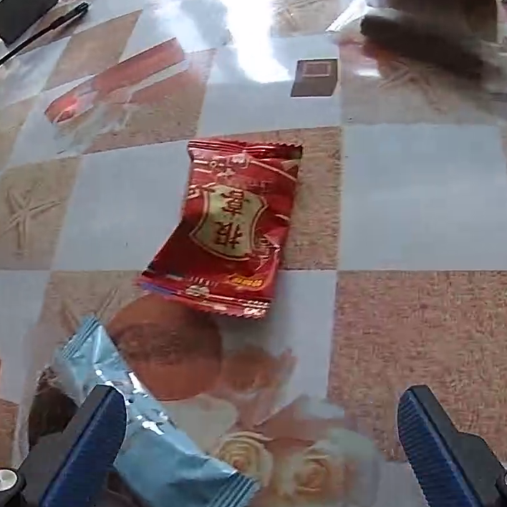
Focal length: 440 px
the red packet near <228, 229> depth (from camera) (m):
0.150
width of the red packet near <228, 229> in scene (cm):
3.9
